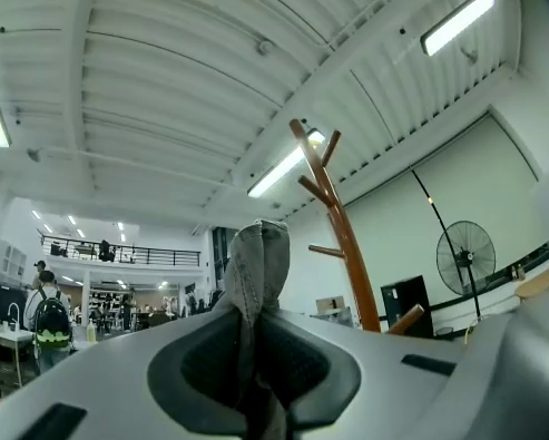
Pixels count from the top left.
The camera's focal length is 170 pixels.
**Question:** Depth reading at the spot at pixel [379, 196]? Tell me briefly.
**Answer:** That's 311 centimetres.

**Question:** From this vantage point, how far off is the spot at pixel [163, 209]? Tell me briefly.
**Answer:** It's about 270 centimetres away.

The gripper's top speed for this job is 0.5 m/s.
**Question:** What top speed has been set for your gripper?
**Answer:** My gripper's top speed is set to 0.5 m/s.

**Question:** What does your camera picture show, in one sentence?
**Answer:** It shows grey fabric at my gripper in a big white-ceilinged room, with a wooden peg stand and a large fan on the right and a person with a backpack on the left.

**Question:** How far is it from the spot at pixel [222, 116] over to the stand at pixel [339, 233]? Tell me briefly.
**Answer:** Roughly 194 centimetres in a straight line.

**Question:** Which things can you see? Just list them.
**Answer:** Grey fabric, wooden peg stand, large fan, ceiling lights, person with backpack, railing.

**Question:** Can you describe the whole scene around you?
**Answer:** I'm in a large, bright indoor space with a white ribbed ceiling and long strip lights. A piece of grey fabric is right in front of me at the gripper, with a brown wooden stand with pegs and a big black fan to the right. On the left, a person wearing a backpack stands near a table, and there is a railed upper level in the background.

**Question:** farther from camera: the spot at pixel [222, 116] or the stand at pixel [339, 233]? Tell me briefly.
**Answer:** The spot at pixel [222, 116], by depth.

